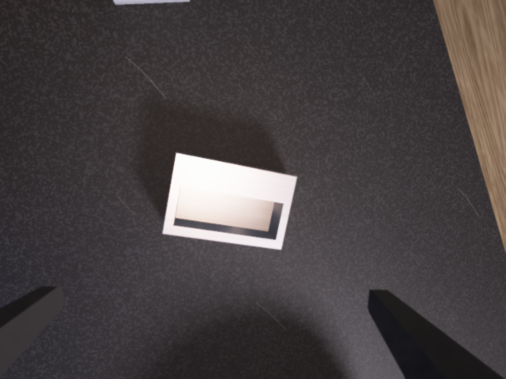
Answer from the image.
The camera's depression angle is 76°.
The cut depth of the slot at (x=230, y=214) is 0.8 inches.
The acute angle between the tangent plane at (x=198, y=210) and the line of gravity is 90°.
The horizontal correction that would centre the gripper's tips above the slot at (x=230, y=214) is 0.6 inches.
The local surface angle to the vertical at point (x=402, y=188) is 90°.
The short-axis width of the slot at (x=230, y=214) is 0.9 inches.
